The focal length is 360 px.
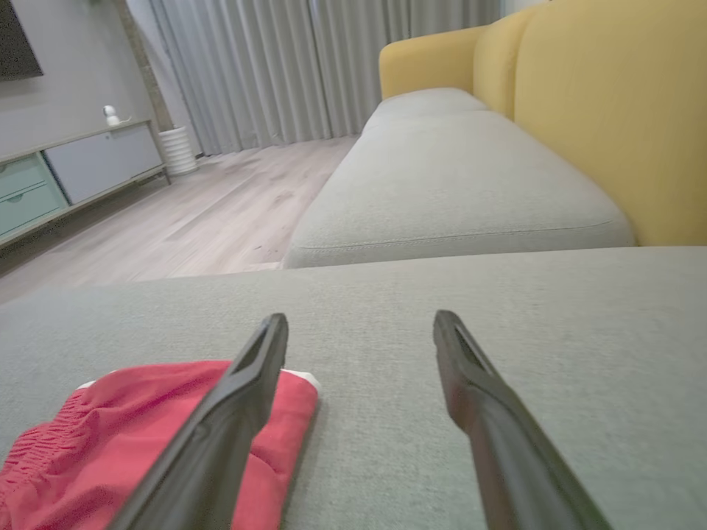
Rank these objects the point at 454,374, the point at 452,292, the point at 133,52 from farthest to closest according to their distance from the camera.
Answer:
the point at 133,52
the point at 452,292
the point at 454,374

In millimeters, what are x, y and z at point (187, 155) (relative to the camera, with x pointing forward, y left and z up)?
(3200, 1431, 939)

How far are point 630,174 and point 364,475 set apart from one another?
0.624 metres

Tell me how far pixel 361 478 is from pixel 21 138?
2.918 meters

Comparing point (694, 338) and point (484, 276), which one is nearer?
point (694, 338)

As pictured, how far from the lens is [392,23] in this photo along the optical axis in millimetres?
3177

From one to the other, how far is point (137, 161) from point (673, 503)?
3094 millimetres

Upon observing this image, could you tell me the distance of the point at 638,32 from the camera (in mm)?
546

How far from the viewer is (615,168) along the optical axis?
61.0cm

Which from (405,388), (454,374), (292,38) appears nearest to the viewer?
(454,374)

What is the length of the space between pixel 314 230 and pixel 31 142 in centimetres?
256.3

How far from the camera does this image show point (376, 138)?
1.170 metres

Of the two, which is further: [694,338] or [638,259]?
[638,259]

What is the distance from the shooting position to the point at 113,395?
0.665ft

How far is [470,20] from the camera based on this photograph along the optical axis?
3.085 metres

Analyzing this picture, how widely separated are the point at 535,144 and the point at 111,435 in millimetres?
930

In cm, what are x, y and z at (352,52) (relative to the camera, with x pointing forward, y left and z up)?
(332.6, 0.8, 186.8)

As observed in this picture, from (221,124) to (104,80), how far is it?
1150mm

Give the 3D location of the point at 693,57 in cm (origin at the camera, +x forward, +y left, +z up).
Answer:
(43.2, -41.1, 25.3)

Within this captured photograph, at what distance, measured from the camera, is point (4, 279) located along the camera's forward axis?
1685mm

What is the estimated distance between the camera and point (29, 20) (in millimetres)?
2231

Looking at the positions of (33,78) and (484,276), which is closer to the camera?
(484,276)

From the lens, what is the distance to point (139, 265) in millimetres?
1561
